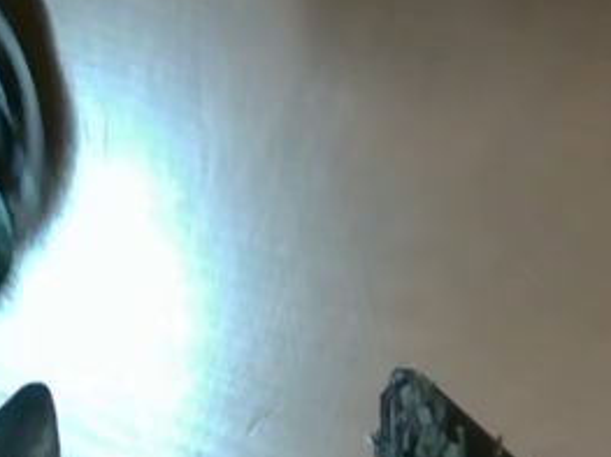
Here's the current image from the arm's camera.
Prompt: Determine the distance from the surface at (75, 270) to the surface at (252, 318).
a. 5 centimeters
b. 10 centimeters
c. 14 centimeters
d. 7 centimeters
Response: a.

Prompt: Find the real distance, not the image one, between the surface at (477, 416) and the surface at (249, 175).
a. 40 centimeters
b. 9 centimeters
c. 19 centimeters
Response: b.

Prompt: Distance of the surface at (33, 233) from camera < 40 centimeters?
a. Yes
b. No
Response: a.

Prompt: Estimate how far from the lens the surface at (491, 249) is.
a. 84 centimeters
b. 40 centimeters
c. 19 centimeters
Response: c.

